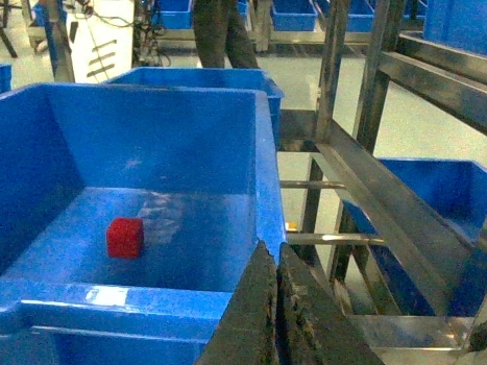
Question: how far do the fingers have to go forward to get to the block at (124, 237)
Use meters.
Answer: Around 0.300 m.

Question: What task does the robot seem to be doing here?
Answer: It seems to be picking an item out of a bin or placing one into it.

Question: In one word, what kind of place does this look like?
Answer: Warehouse

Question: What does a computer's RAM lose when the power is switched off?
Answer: The data stored in it

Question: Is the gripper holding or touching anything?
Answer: The gripper doesn't appear to be holding anything.

